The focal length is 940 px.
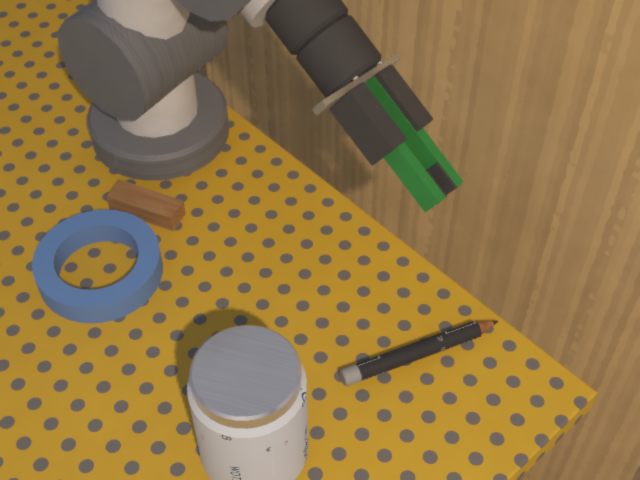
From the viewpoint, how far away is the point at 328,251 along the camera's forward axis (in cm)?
88.5

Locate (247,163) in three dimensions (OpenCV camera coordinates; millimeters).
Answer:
(-74, -78, 961)

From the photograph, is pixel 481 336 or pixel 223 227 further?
pixel 223 227

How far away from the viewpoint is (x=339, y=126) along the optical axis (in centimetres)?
128.5

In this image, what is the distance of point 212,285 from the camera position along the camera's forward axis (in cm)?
86.0

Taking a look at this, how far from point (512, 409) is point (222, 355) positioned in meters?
0.258

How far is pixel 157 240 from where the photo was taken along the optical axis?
33.98 inches

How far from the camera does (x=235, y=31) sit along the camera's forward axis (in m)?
1.361

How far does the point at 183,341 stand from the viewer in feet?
2.690

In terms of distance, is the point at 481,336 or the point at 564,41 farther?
the point at 564,41

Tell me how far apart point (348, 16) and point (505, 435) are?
1.182ft

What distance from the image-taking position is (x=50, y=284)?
0.830m

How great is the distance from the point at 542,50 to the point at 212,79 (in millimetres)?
696

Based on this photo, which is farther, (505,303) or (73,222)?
(505,303)

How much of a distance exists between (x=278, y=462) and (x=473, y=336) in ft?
0.716

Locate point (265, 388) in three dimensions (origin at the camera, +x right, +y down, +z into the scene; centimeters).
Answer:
(-3.8, 10.3, 65.1)

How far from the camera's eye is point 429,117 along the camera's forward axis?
77.9cm
